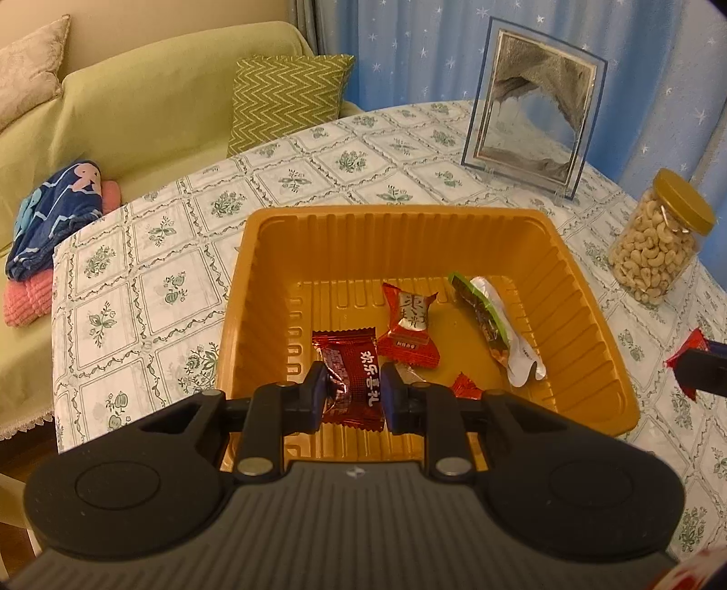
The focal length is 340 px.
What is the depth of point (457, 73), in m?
0.722
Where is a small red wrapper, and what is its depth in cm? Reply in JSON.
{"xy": [349, 357], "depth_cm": 15.2}
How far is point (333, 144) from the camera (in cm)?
46.4
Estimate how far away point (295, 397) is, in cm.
10.0
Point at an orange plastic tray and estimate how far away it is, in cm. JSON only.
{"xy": [311, 269], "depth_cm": 29.5}
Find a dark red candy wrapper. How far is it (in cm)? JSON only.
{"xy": [468, 385], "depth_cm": 23.1}
